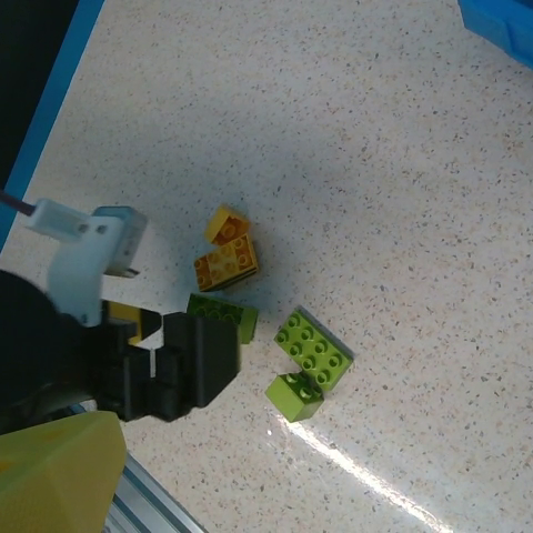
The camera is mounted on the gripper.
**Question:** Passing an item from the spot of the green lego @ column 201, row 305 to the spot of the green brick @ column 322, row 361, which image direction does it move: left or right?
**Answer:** Right.

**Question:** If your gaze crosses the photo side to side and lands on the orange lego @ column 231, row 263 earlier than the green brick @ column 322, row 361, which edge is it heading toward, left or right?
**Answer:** Right.

